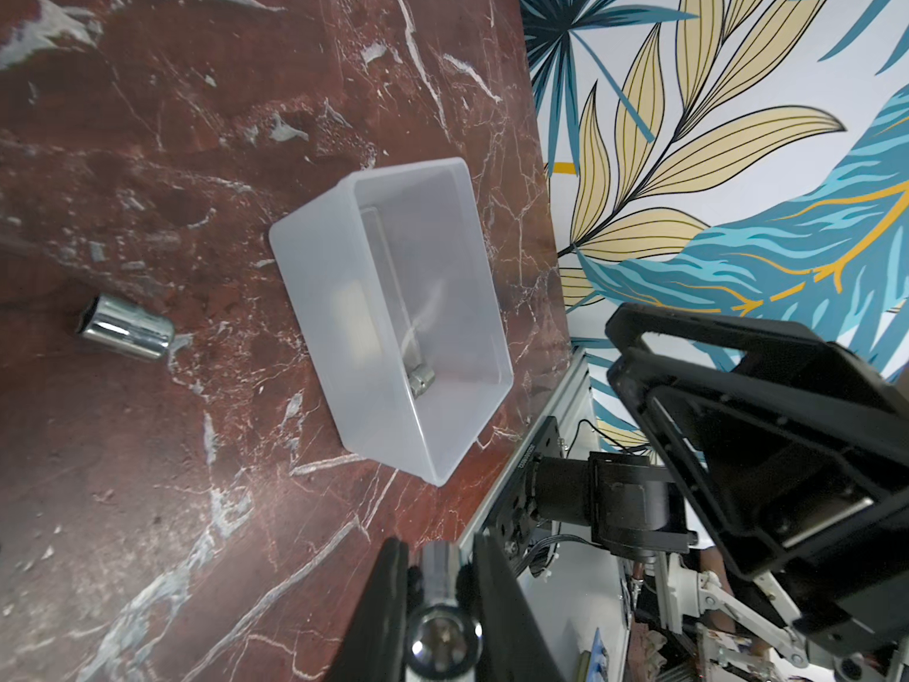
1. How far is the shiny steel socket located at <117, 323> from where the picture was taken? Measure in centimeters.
Roughly 13.9 cm.
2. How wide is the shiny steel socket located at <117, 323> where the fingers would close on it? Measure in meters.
Roughly 0.017 m.
